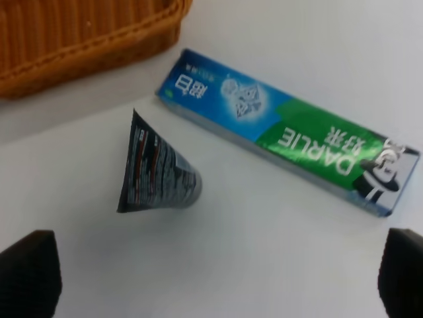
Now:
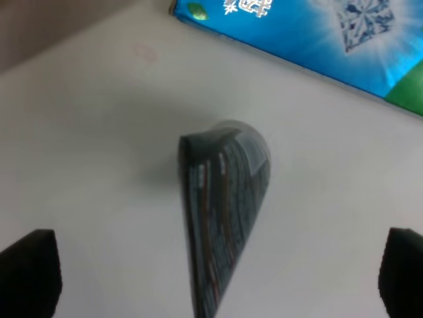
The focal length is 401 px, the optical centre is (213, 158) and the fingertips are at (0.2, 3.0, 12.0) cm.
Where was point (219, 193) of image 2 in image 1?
[151, 154]
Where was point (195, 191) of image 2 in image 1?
[137, 139]
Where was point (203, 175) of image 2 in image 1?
[143, 136]
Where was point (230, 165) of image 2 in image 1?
[162, 146]
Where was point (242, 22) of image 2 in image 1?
[190, 101]
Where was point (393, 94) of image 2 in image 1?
[259, 140]
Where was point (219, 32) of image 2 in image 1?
[177, 104]
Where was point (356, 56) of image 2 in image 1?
[242, 120]
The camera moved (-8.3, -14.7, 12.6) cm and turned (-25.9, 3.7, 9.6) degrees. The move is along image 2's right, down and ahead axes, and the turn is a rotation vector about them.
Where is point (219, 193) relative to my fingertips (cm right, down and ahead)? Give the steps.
Match in image 1: (151, 154)
Lens distortion: small
With the camera's turn undone = (151, 154) rotated by (25.9, -3.7, -9.6) degrees = (99, -27)
Parallax in y = -27 - 193 = -220 px
Pixels from centre = -27 - 158 = -185 px
Depth = (focal length * move down - pixels from centre * move ahead) / parallax = (401 * (-14.7) - (-185) * 12.6) / (-220) = (-5894.7 - (-2331)) / (-220) = -3563.7 / (-220) = 16.2 cm
Right of the camera = (x - centre x) * depth / focal length = (219 - 213) * 16.2 / 401 = 0.2 cm
Down from the camera = (y - centre y) * depth / focal length = (193 - 158) * 16.2 / 401 = 1.4 cm
From the fingertips = (right, down, depth) - fingertips = (0.2, 1.4, 16.2) - (0.2, 3.0, 12.0) = (0.0, -1.6, 4.2) cm
Would the fingertips close on that exact spot? no
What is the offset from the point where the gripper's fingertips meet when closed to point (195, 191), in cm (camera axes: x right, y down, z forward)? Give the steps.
Match in image 1: (137, 139)
Lens distortion: small
With the camera's turn undone = (137, 139) rotated by (25.9, -3.7, -9.6) degrees = (78, -43)
Parallax in y = -43 - 191 = -234 px
Pixels from centre = -43 - 158 = -201 px
Depth = (focal length * move down - pixels from centre * move ahead) / parallax = (401 * (-14.7) - (-201) * 12.6) / (-234) = (-5894.7 - (-2532.6)) / (-234) = -3362.1 / (-234) = 14.4 cm
Right of the camera = (x - centre x) * depth / focal length = (195 - 213) * 14.4 / 401 = -0.6 cm
Down from the camera = (y - centre y) * depth / focal length = (191 - 158) * 14.4 / 401 = 1.2 cm
From the fingertips = (right, down, depth) - fingertips = (-0.6, 1.2, 14.4) - (0.2, 3.0, 12.0) = (-0.8, -1.8, 2.4) cm
Would the fingertips close on that exact spot? no
